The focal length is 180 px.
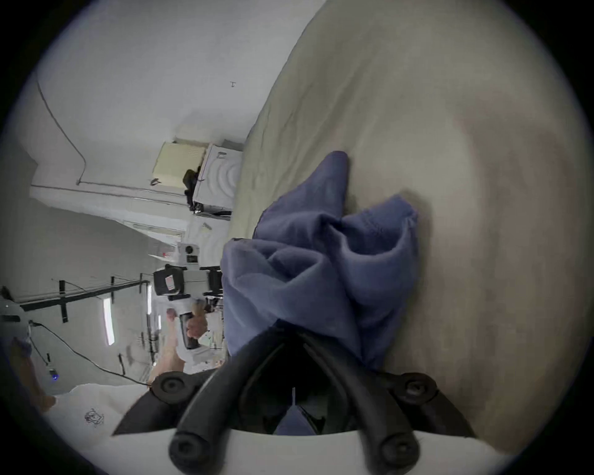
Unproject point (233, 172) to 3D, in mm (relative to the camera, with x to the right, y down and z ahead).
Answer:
(-523, -539, 1333)

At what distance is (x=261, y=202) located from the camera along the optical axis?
0.306 metres

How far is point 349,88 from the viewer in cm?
10.1

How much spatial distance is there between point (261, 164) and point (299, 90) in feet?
0.616

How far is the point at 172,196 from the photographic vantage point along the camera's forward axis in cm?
181.5

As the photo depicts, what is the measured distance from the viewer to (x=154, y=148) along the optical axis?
1.369m

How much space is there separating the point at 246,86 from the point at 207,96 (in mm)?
311

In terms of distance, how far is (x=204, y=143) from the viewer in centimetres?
142.9

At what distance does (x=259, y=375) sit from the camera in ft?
0.181

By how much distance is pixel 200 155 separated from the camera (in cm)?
134.6

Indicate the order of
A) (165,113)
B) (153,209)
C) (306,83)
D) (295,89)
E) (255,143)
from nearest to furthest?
(306,83)
(295,89)
(255,143)
(165,113)
(153,209)

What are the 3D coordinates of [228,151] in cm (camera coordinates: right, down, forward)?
(-59.9, -75.0, 134.0)

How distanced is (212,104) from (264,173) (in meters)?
1.228

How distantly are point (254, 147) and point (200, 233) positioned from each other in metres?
0.845

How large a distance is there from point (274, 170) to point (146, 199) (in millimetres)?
2362

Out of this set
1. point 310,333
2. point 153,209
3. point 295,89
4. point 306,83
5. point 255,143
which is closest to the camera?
point 310,333

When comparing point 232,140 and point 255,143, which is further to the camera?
point 232,140

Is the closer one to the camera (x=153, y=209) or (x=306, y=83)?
(x=306, y=83)

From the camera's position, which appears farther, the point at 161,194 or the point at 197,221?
the point at 161,194

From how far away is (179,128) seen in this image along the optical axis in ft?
3.838

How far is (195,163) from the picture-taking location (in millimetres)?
1324

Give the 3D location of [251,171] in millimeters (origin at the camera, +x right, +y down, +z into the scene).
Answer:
(-145, -212, 523)

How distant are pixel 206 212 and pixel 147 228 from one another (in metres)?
2.189
